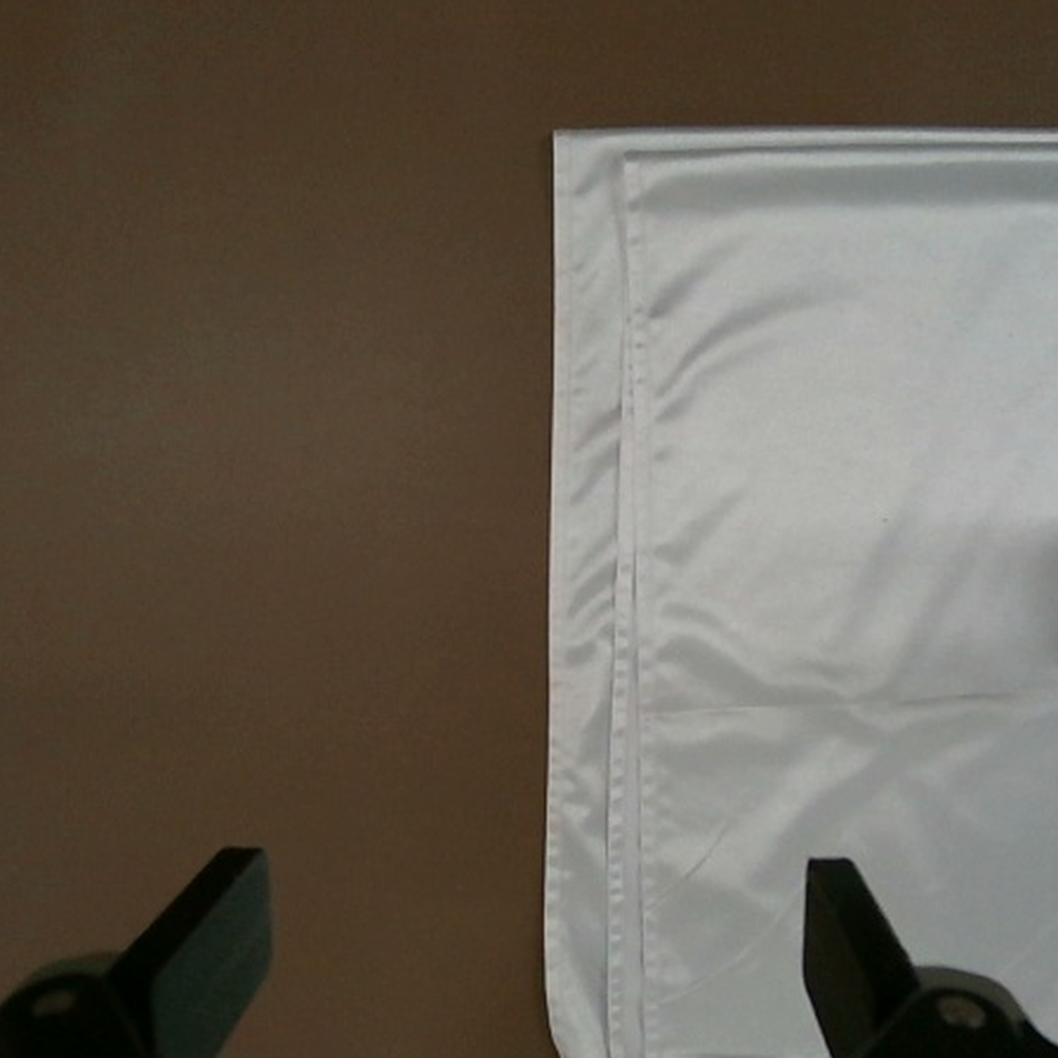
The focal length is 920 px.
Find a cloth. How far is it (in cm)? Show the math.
Location: (880, 373)
Edge pixels: (943, 133), (943, 962)
Apparent size = 962 - 133 = 829 px
Physical size ≈ 54.5 cm
Distance = focal length * physical size / apparent size = 920 * 54.5 / 829 = 60.5 cm
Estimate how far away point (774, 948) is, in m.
0.620
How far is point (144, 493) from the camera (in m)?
0.596
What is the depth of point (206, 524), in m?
0.597
